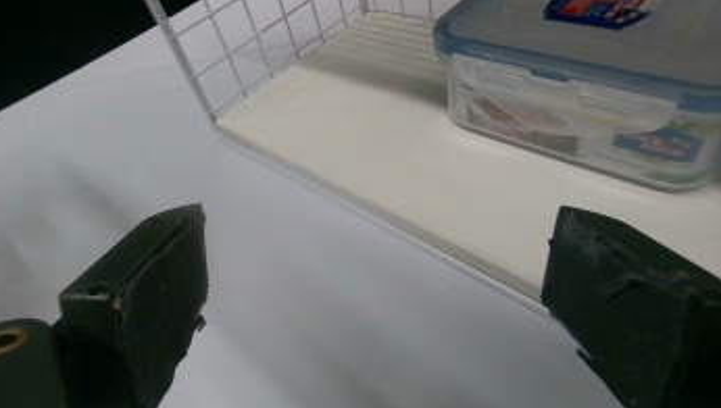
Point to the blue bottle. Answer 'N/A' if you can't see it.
N/A
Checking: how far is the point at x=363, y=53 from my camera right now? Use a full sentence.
The range from the camera to the point at x=363, y=53 is 309 millimeters.
